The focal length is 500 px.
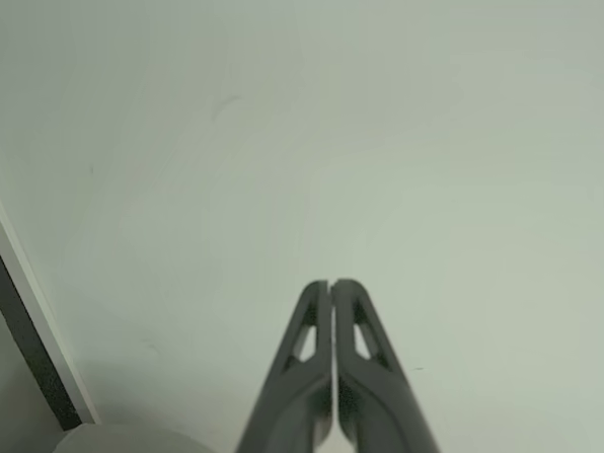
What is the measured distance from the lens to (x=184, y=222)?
2.092ft

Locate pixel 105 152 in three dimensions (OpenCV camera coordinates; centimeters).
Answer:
(-23.0, -8.7, 59.6)

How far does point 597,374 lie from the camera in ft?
2.350

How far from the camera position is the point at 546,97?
52.6 cm

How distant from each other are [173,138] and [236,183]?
0.289ft

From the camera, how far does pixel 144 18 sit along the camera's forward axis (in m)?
0.519

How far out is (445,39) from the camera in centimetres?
50.6

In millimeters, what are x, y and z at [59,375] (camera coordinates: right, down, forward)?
(-388, 239, 789)

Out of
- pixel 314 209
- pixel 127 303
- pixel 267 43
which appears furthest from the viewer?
pixel 127 303

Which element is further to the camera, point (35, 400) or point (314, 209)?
point (35, 400)

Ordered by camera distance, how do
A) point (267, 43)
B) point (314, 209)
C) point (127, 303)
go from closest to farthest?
point (267, 43) → point (314, 209) → point (127, 303)

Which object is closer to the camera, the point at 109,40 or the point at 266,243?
the point at 109,40

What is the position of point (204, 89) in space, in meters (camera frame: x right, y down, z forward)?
(-0.105, -0.148, 0.550)

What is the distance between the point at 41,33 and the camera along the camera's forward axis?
1.749 feet

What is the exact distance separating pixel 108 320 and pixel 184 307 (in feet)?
0.402

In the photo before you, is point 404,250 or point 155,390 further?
point 155,390

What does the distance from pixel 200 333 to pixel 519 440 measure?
56.4 centimetres

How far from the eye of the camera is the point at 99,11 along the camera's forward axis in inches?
20.40

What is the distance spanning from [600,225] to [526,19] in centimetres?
27.1

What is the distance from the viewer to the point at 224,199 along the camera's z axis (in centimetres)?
61.7

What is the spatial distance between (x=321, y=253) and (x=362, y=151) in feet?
0.491

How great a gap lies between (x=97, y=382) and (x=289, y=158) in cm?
51.0

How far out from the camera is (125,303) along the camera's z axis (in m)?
0.712
